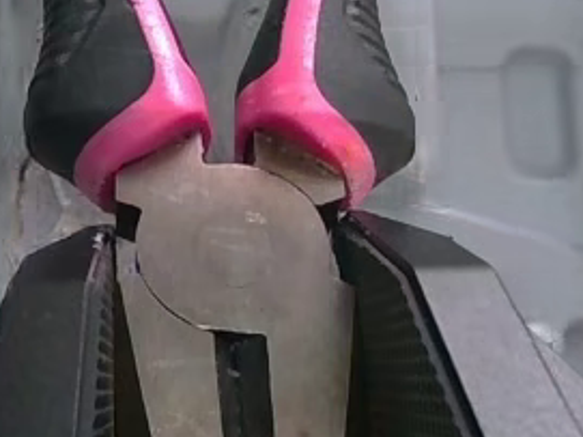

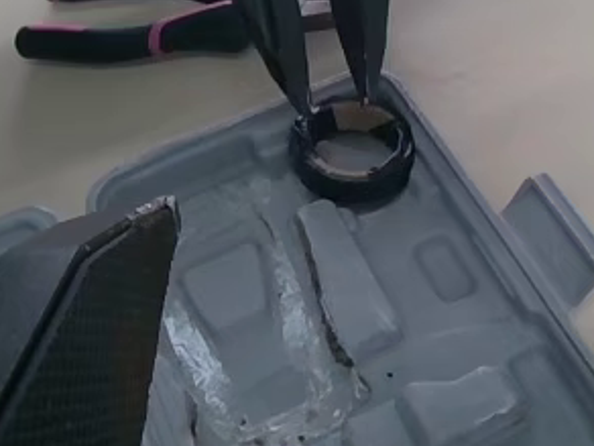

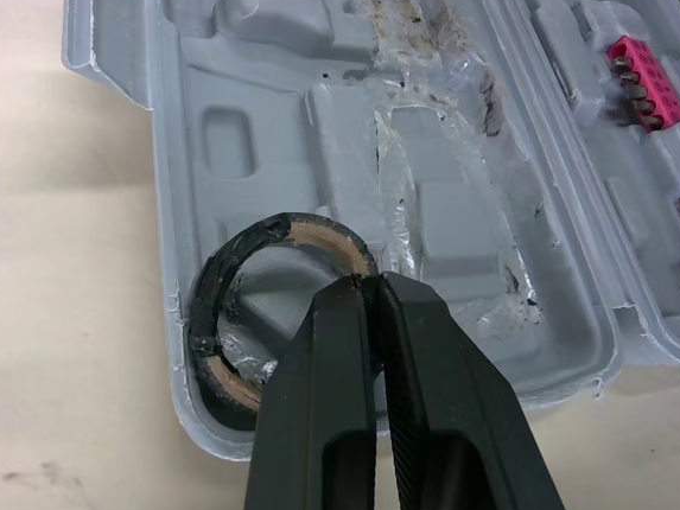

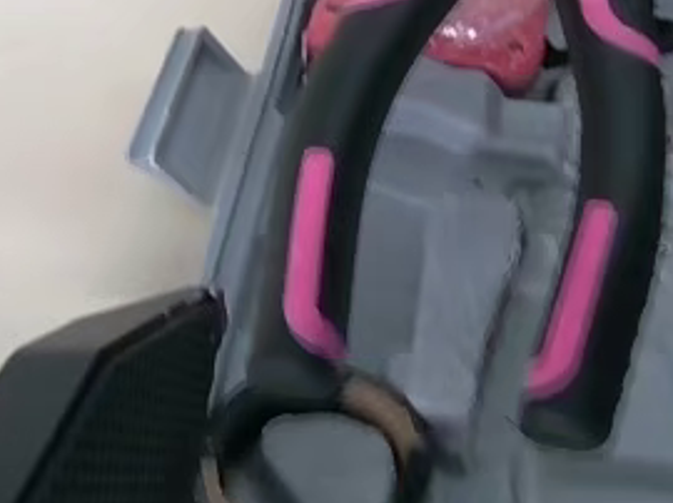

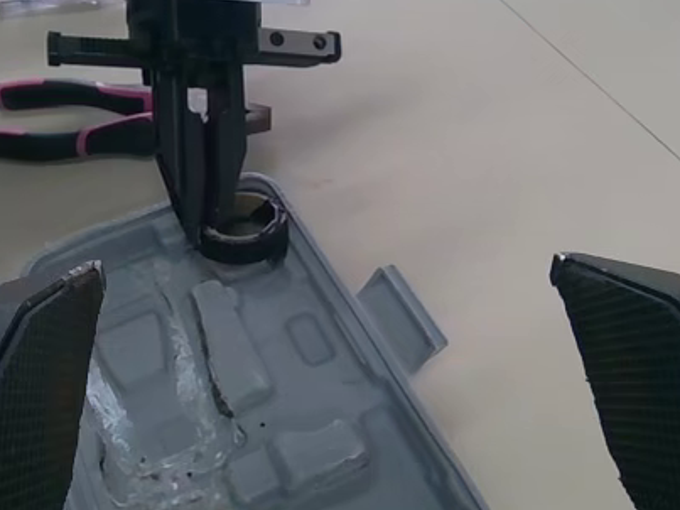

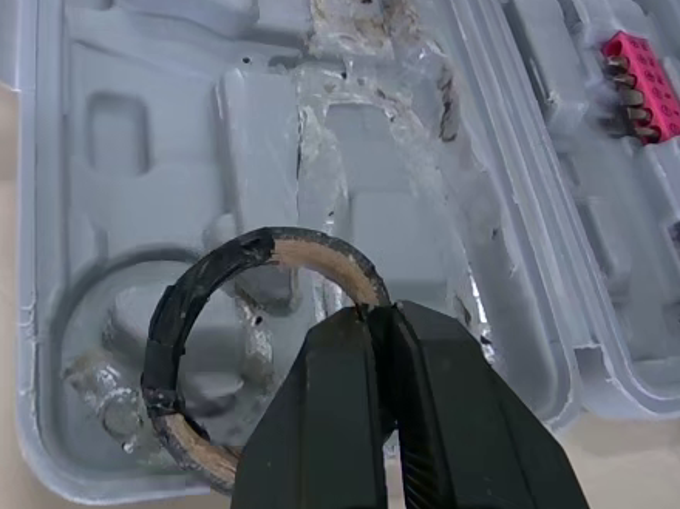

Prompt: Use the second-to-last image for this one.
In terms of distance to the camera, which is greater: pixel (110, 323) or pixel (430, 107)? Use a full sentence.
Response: Between pixel (110, 323) and pixel (430, 107), the one lying at greater depth is pixel (430, 107).

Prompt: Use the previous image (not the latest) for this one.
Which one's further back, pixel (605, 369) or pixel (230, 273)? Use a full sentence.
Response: When pixel (605, 369) and pixel (230, 273) are compared by camera distance, the farther is pixel (230, 273).

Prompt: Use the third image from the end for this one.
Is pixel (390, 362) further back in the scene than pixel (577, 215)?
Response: yes

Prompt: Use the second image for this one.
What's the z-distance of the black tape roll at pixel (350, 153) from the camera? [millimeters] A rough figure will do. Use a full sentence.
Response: Along the camera's viewing axis, the black tape roll at pixel (350, 153) is 293 mm out.

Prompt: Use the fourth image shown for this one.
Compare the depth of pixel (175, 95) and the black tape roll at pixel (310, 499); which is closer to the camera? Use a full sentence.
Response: Between pixel (175, 95) and the black tape roll at pixel (310, 499), the one that comes first in depth is the black tape roll at pixel (310, 499).

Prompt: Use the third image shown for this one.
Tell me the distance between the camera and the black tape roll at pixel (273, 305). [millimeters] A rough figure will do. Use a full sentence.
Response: Along the camera's viewing axis, the black tape roll at pixel (273, 305) is 111 mm out.

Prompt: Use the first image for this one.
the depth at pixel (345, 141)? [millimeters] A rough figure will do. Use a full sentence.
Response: The z-distance from the camera to pixel (345, 141) is 96 mm.

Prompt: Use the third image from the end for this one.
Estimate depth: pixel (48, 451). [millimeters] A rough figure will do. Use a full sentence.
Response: Pixel (48, 451) has a depth from the camera of 68 mm.

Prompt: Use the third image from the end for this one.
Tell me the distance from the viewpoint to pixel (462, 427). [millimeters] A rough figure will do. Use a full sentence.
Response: Pixel (462, 427) has a depth from the camera of 185 mm.

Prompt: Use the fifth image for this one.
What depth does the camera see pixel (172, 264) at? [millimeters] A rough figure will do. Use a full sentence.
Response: The distance from the camera to pixel (172, 264) is 289 mm.

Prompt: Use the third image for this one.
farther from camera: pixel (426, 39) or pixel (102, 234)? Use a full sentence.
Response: Out of pixel (426, 39) and pixel (102, 234), the one further from the camera is pixel (426, 39).

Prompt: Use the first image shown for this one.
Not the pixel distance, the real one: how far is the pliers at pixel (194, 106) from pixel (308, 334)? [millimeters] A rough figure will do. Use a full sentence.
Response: The distance separating the pliers at pixel (194, 106) and pixel (308, 334) is roughly 28 mm.

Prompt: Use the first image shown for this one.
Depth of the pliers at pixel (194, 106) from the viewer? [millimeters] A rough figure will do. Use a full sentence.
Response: The camera is separated from the pliers at pixel (194, 106) by 95 mm.

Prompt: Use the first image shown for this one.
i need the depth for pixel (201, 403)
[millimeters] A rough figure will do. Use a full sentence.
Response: The camera sees pixel (201, 403) at a depth of 84 mm.

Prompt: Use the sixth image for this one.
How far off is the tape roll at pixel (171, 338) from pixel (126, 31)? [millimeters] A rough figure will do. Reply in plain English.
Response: Straight-line distance, pixel (126, 31) to the tape roll at pixel (171, 338): 95 mm.

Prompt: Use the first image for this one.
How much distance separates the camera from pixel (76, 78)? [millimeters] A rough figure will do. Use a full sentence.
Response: Seen from the camera, pixel (76, 78) lies at a depth of 96 mm.

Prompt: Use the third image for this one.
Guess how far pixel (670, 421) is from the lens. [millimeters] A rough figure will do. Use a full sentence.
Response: The camera is separated from pixel (670, 421) by 154 mm.

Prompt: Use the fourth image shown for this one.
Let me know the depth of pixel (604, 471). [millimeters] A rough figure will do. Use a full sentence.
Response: As far as I can tell, pixel (604, 471) is 181 mm from the camera.

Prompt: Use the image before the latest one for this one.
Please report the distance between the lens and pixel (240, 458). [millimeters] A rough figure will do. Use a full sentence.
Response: Pixel (240, 458) has a depth from the camera of 243 mm.

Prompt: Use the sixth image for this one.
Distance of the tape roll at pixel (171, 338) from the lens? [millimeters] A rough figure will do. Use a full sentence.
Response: From the lens, the tape roll at pixel (171, 338) is about 96 mm away.

